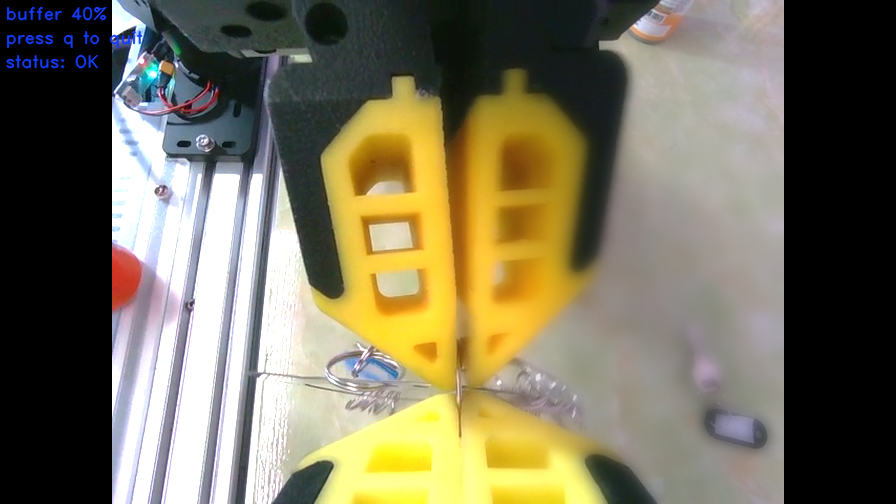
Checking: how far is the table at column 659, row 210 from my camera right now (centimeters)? 36.4 cm.
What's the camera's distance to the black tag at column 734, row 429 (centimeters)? 30.5 cm.
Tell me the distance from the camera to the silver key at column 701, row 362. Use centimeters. 32.0 cm.
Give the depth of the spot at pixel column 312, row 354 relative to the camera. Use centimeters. 29.5 cm.
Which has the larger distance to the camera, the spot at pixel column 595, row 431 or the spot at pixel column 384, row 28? The spot at pixel column 595, row 431.
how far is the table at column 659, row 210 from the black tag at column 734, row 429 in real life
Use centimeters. 18.3 cm.
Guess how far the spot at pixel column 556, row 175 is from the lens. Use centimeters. 7.2 cm.
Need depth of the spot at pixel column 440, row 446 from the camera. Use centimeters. 6.8 cm.
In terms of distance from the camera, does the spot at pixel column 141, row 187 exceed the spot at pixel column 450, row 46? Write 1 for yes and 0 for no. 1
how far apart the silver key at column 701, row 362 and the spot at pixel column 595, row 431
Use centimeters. 10.4 cm.
